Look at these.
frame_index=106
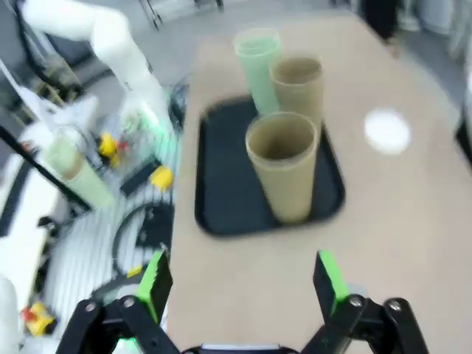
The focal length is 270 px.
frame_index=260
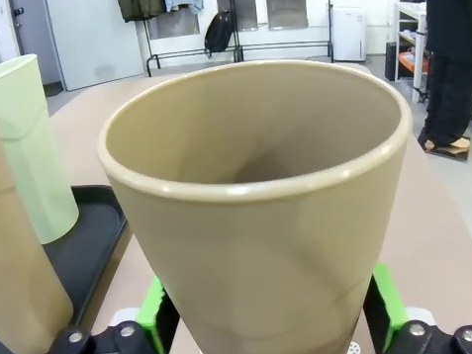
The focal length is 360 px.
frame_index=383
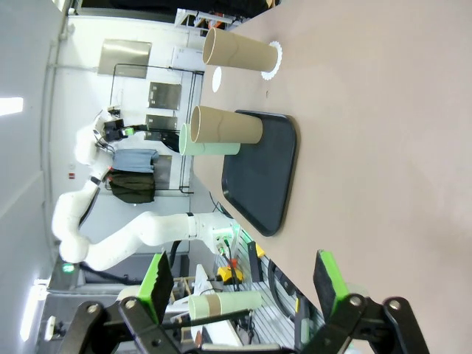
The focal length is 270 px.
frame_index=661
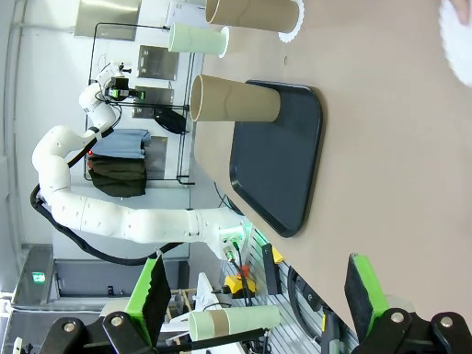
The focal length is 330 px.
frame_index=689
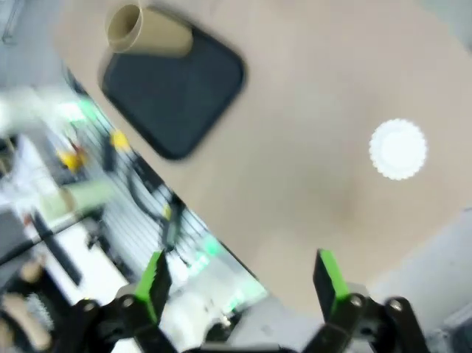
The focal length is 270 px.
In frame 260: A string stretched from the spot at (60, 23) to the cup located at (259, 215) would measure 453.6 centimeters.
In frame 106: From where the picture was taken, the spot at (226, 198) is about 48.0 centimeters away.
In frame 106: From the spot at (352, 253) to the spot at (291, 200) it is 13.0 centimeters.
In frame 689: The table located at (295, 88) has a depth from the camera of 41.0 centimeters.
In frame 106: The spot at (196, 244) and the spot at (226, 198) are 9.8 centimeters apart.
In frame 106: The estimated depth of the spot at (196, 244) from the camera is 44.6 centimeters.
